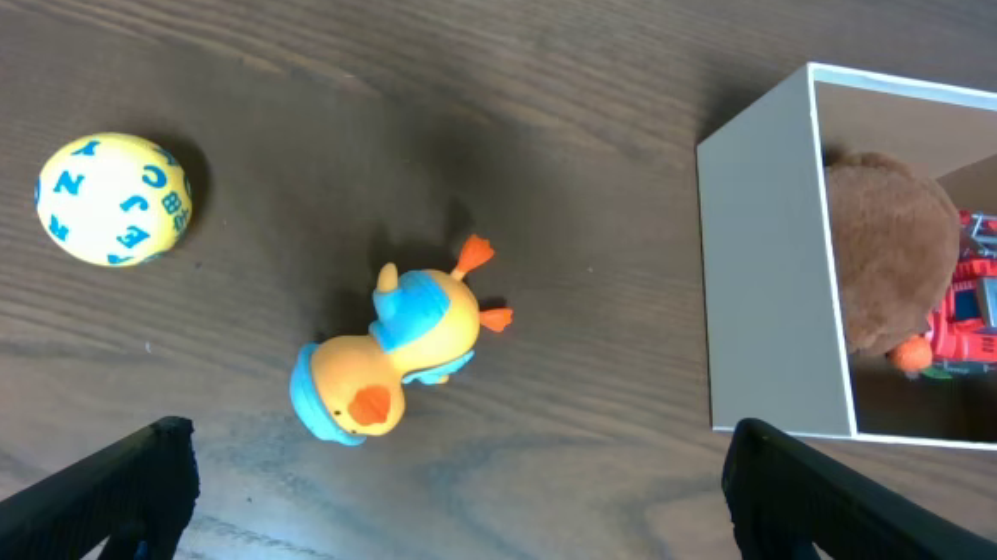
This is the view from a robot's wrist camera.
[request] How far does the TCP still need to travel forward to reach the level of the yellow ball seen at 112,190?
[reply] 16.3 cm
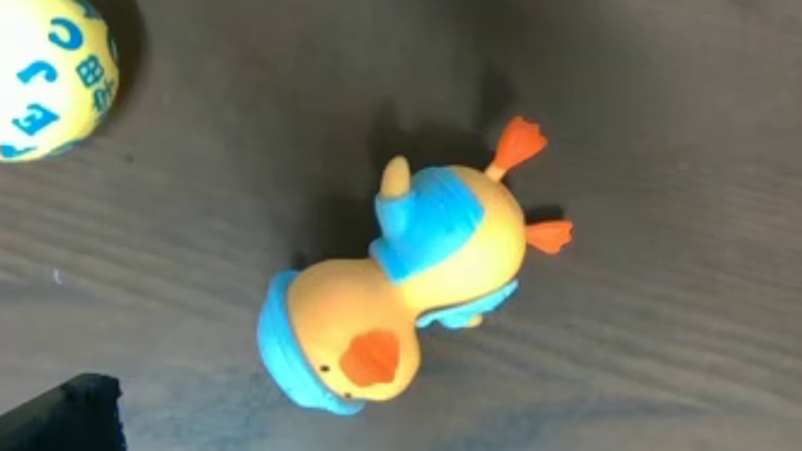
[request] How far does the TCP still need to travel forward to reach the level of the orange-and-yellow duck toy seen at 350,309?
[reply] 13.5 cm
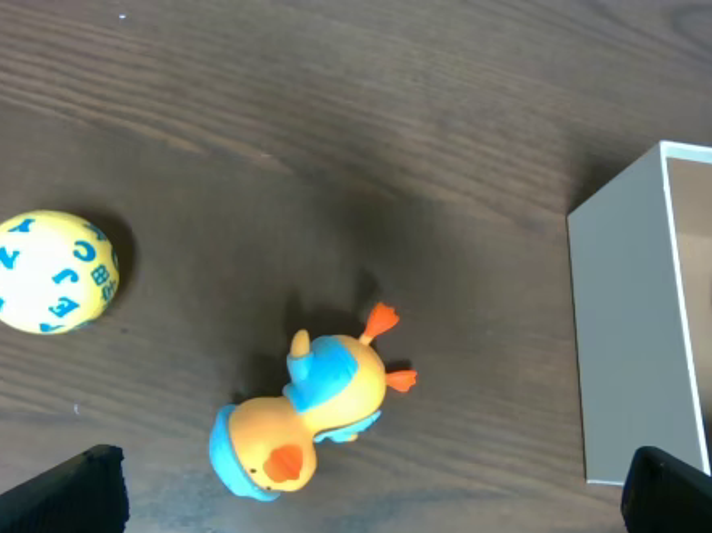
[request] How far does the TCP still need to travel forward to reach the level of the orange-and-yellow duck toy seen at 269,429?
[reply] 13.1 cm
